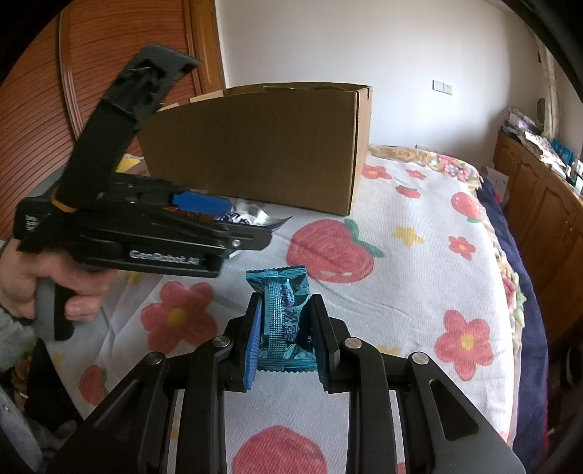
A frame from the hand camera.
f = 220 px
<question>how about the box located at x=254, y=153, is it farther than 0.4 metres from the camera</question>
<answer>no</answer>
<question>Identify the one closer to the camera: the blue foil snack pack located at x=282, y=317 or the floral strawberry-print bedsheet located at x=419, y=255.</question>
<answer>the blue foil snack pack</answer>
<question>How far away does pixel x=249, y=328 sit from the point where this was shot?</question>
<answer>0.08 metres</answer>
<question>Please report the distance between the lens and pixel x=378, y=133.</question>
<answer>1.64 metres</answer>
